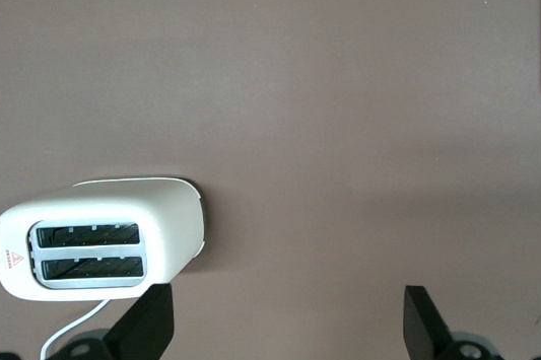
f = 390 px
Where is the toaster at pixel (97, 248) left-right relative to the gripper fingers, and how far? Give it in mm. Answer: left by 267
How far does the camera sit from the toaster at pixel (97, 248)? Give it in mm. Answer: 504
